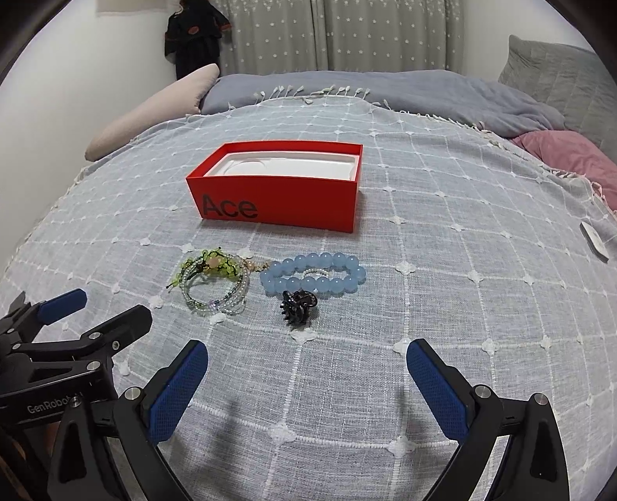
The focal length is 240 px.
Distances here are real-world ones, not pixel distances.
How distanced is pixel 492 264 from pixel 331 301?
0.168 metres

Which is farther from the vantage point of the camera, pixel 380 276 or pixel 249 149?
pixel 249 149

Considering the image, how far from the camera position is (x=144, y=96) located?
1340mm

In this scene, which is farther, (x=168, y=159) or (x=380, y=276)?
(x=168, y=159)

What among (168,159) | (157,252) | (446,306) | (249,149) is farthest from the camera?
(168,159)

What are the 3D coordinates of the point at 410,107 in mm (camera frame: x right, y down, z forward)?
(307, -445, 600)

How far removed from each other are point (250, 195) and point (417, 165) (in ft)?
0.864

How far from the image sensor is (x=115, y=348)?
88 millimetres

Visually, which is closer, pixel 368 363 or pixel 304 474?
pixel 304 474

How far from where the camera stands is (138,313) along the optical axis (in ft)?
0.378

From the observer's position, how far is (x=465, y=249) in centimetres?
20.7

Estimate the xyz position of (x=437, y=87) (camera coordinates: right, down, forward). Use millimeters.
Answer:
(575, -753, 796)

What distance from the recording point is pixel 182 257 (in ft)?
0.743

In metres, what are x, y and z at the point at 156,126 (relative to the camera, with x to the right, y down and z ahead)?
(-0.542, -0.465, 0.665)

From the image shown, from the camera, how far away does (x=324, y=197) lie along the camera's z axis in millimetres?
211

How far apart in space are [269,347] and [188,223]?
191mm

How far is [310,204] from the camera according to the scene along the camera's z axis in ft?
0.725

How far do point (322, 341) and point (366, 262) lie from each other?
8.1cm

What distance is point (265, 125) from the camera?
530mm

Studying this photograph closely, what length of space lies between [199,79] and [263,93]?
370 millimetres

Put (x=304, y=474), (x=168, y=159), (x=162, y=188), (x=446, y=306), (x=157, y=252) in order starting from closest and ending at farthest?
(x=304, y=474) → (x=446, y=306) → (x=157, y=252) → (x=162, y=188) → (x=168, y=159)

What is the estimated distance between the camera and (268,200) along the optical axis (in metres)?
0.230
